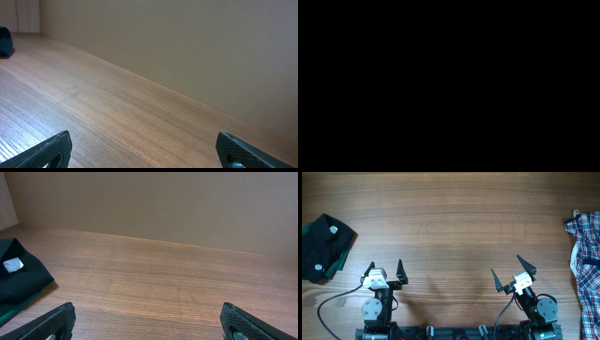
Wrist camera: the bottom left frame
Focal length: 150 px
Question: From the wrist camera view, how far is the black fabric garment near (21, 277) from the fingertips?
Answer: roughly 32.4 centimetres

